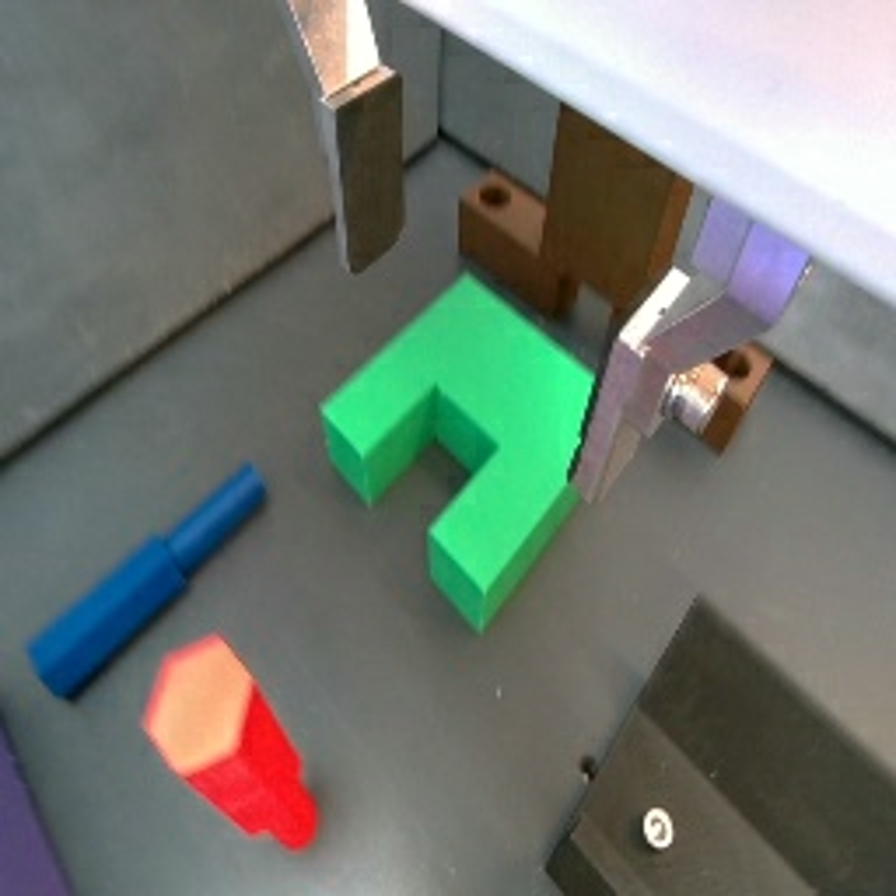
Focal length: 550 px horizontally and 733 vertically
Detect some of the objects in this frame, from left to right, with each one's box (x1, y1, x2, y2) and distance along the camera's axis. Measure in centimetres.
- red hexagonal peg: [144, 634, 318, 850]; 11.8 cm
- green U-shaped block: [322, 276, 592, 634]; 26.0 cm
- brown wooden block: [458, 172, 578, 315]; 31.5 cm
- brown wooden block: [542, 105, 693, 308]; 25.6 cm
- purple object: [693, 200, 808, 329]; 9.1 cm
- brown wooden block: [700, 343, 774, 455]; 26.6 cm

